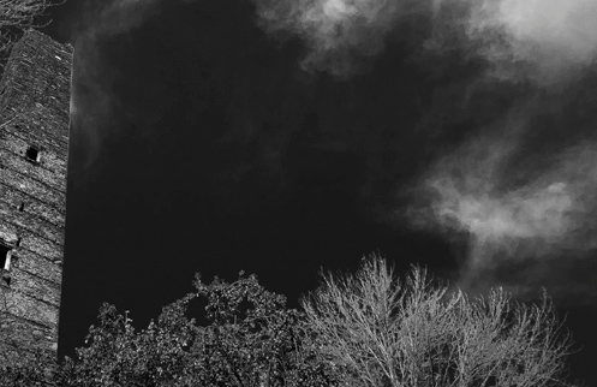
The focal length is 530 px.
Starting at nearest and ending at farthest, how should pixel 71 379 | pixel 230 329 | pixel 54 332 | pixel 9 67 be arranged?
pixel 71 379 < pixel 230 329 < pixel 54 332 < pixel 9 67

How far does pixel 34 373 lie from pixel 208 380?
124 inches

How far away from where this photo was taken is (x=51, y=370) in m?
9.13

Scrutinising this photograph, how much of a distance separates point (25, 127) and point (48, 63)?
4025 mm

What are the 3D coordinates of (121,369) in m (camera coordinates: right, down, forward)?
(-3.10, 3.06, 8.93)

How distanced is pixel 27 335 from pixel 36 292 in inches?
53.3

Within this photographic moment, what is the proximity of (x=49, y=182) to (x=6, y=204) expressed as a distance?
6.49ft

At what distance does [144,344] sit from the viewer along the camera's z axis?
9419mm

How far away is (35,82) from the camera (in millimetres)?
18394

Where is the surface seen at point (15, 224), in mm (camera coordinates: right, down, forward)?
(-8288, 913, 14334)

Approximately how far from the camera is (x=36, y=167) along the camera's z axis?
53.2 feet

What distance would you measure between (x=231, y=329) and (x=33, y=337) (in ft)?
19.8

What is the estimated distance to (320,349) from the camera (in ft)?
40.6

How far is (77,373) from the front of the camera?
8.80m

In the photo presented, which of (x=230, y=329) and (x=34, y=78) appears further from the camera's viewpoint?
(x=34, y=78)

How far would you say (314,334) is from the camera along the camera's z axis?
13161 millimetres

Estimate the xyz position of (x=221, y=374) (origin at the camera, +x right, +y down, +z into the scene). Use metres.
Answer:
(-1.51, 3.40, 10.01)

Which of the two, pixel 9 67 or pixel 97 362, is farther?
pixel 9 67

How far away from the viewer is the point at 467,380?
1268cm

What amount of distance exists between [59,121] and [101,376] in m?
12.3

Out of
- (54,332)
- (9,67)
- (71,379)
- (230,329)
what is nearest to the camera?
(71,379)

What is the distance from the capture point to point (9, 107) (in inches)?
673
